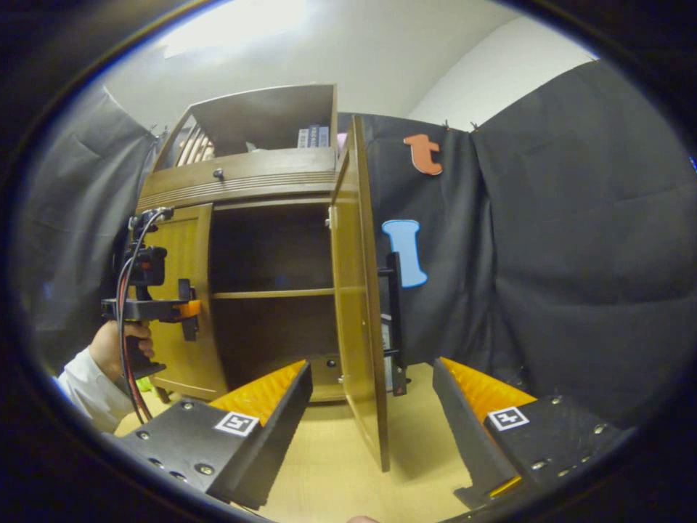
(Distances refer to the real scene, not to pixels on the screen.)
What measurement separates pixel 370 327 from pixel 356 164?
17.0 centimetres

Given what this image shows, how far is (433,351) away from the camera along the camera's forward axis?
0.839 meters

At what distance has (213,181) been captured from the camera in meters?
0.454

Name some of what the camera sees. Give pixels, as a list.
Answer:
- light wooden counter [331, 473]
- pale ceiling [338, 51]

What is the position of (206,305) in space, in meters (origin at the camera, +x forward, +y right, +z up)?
(0.407, -0.293, -0.098)

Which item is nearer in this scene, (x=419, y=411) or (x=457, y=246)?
(x=419, y=411)

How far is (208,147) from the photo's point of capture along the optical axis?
77.2cm

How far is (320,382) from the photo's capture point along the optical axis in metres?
0.566

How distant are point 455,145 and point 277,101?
877 mm

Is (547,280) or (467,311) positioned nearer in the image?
(547,280)

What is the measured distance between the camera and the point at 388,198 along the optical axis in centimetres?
89.2

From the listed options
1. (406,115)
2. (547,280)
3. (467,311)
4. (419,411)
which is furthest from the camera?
(406,115)

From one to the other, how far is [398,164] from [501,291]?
0.766m

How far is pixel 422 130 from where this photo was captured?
982 mm

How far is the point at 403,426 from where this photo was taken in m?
0.405

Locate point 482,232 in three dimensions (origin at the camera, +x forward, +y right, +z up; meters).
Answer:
(0.884, 0.574, 0.145)

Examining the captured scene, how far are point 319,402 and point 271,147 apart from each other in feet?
3.454

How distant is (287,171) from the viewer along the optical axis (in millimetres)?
479
